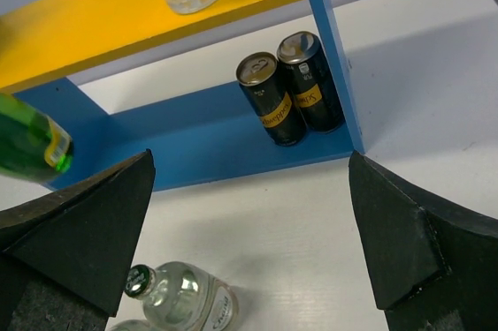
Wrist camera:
Operator: Which is more near to the fingers, the yellow board at (114, 15) or the bottle at (185, 299)?
Robot: The bottle.
